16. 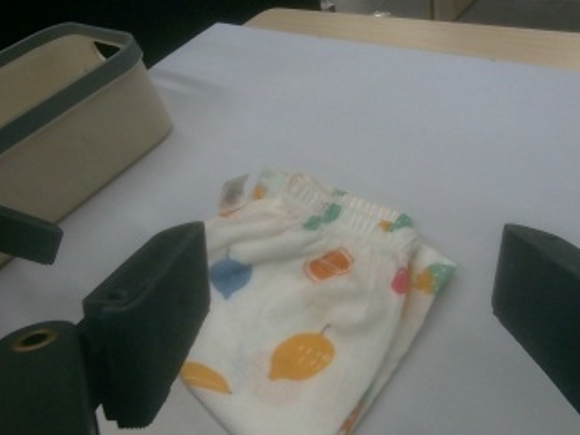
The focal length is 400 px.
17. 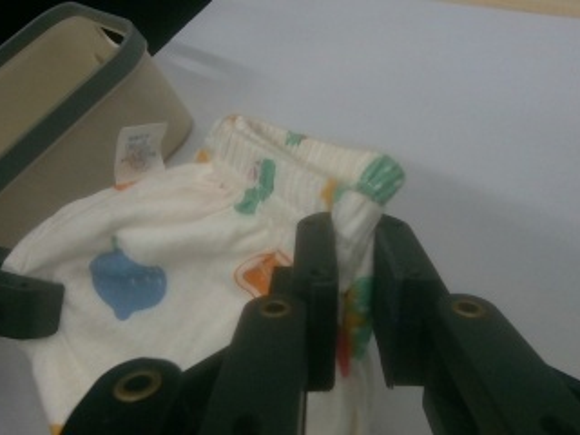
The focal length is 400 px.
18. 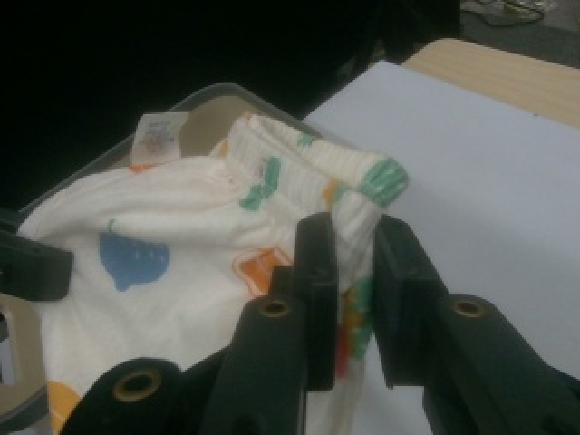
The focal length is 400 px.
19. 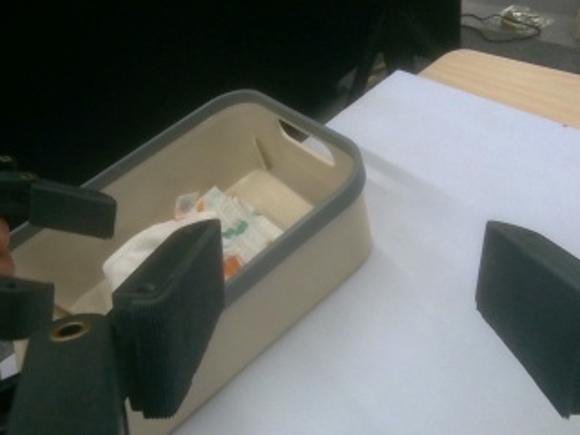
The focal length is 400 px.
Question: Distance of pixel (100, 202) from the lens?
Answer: 21.7 centimeters.

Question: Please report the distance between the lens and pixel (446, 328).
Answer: 25.0 centimeters.

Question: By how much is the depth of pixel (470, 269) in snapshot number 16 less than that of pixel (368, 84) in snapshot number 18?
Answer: 23.3 centimeters.

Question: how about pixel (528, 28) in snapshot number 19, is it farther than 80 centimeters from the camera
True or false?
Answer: True.

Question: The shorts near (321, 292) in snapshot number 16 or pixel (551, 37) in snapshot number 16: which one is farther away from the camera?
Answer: Pixel (551, 37) in snapshot number 16.

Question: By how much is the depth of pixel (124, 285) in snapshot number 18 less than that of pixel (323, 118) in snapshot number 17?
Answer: 14.3 centimeters.

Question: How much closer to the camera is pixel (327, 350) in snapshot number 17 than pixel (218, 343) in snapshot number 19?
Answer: 16.9 centimeters.

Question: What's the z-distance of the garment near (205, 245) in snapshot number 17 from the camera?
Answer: 12.8 centimeters.

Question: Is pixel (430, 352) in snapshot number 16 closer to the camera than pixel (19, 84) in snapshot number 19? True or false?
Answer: True.

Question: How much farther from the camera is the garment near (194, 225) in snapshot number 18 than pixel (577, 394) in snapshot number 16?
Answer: 5.9 centimeters.

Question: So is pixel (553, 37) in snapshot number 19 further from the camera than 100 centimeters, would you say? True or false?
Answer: True.

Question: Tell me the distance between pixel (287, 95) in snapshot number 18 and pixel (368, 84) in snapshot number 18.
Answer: 102.6 centimeters.

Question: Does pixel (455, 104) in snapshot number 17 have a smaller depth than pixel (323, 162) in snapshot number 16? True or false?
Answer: True.

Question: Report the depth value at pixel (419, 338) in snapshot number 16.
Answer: 19.8 centimeters.

